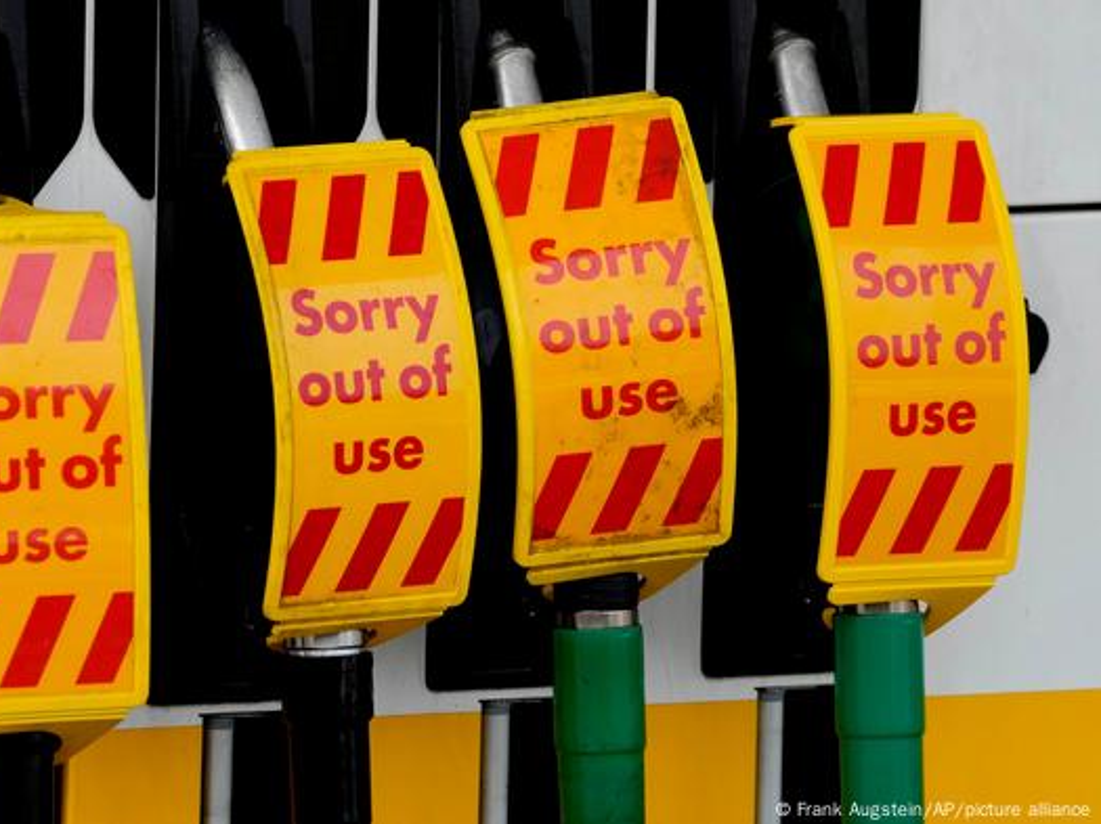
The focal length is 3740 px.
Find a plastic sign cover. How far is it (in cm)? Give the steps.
Pixel: (24, 468)
Endpoints: (15, 204), (36, 724)
Size in the image = √((36 - 15)² + (724 - 204)²) = 520 px
Actual size ≈ 24.3 cm
Depth = focal length · actual size / size in the image = 3740 · 24.3 / 520 = 174.8 cm
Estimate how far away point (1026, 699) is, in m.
2.096
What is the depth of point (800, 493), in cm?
194.0
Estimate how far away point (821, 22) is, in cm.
201.2
